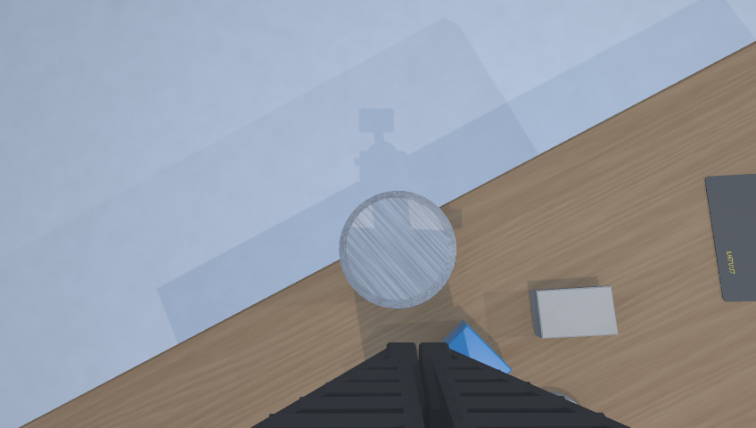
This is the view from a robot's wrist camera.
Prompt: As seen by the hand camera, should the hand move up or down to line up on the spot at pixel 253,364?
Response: Down, as the camera sees it.

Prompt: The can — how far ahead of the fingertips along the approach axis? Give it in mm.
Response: 92 millimetres.

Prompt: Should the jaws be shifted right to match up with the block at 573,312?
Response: Yes

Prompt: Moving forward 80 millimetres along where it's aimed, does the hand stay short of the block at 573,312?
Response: Yes

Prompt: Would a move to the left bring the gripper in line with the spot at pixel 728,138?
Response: No

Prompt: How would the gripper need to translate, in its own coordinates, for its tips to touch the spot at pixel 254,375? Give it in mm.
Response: It needs 99 millimetres left, 144 millimetres down and 191 millimetres forward.

